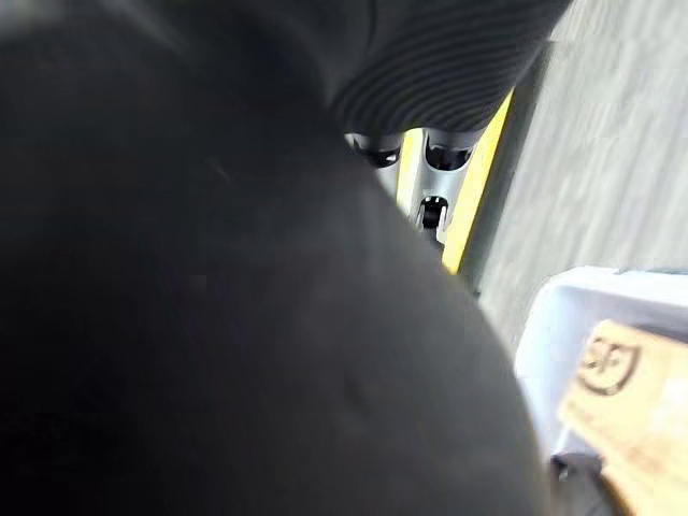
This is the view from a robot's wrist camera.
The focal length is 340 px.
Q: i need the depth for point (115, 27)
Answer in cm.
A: Its depth is about 5.1 centimeters.
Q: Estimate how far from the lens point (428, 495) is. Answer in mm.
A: It's roughly 47 millimeters from the lens.
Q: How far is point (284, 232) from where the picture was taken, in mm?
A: Looks like 52 millimeters.
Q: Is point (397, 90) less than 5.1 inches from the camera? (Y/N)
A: Y
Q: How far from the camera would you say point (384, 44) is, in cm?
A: About 6.4 centimeters from the camera.
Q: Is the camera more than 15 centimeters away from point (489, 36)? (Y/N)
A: N
